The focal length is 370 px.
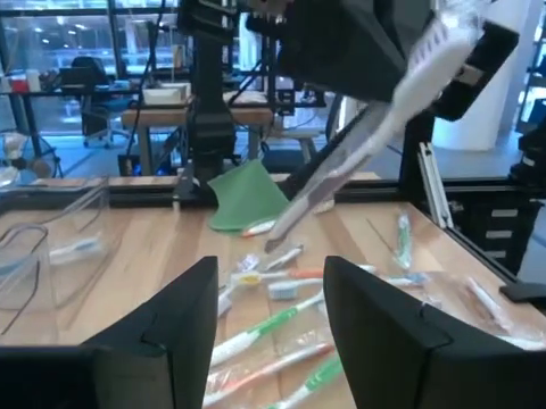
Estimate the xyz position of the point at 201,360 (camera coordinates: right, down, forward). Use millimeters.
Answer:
(-16, 34, 78)

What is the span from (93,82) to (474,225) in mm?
3764

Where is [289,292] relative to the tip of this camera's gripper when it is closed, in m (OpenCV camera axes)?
(0.016, 0.076, 0.293)

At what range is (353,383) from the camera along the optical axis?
87 millimetres

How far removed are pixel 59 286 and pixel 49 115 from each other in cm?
404.8

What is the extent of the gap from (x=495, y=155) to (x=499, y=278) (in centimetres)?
411.2

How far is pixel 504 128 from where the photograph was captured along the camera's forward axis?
4.133 meters

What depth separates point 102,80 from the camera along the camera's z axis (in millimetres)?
3516

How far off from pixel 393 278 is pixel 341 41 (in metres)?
0.323

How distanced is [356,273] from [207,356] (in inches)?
1.63

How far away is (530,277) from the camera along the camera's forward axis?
6.547ft

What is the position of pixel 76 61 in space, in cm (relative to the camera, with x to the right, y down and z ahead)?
(-196.6, -142.9, 352.8)

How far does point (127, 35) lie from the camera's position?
3727mm

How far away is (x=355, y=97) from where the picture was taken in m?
0.168

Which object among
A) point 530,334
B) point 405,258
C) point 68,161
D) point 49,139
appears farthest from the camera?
point 49,139

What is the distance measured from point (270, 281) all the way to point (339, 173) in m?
0.280

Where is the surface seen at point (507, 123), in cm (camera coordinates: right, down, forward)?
(249.6, -86.8, 412.6)

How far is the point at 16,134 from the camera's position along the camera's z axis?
118.58 inches

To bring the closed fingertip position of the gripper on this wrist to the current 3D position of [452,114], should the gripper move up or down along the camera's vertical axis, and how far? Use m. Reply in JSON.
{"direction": "up", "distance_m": 0.077}

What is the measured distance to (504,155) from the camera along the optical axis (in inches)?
156.22

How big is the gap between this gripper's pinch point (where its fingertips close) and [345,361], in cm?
3.1

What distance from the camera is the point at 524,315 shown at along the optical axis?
0.385 metres

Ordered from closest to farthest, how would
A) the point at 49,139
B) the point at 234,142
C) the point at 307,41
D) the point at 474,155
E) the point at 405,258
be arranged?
the point at 307,41 < the point at 405,258 < the point at 234,142 < the point at 49,139 < the point at 474,155

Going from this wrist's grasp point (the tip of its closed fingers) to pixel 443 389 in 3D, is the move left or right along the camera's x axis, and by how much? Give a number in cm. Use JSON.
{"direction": "right", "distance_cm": 2.4}

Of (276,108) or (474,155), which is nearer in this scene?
(276,108)

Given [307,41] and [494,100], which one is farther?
[494,100]

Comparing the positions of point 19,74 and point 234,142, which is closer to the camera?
point 234,142
